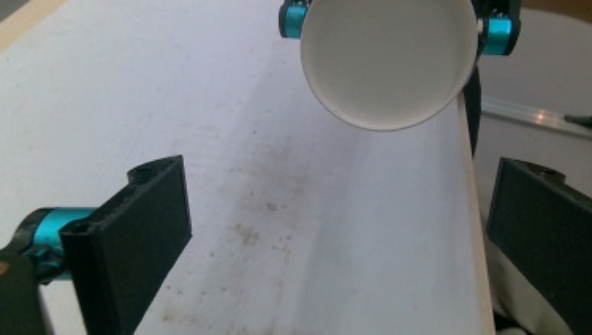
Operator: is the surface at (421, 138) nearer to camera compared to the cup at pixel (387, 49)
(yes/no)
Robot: No
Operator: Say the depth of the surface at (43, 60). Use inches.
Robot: Estimated at 15.1 in.
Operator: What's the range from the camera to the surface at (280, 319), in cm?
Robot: The surface at (280, 319) sits about 23.0 cm away.
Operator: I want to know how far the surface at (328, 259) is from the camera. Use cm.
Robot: Maybe 25.6 cm.
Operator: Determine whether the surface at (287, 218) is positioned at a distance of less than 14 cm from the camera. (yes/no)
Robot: No
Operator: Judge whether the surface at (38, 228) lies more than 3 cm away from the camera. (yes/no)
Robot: Yes
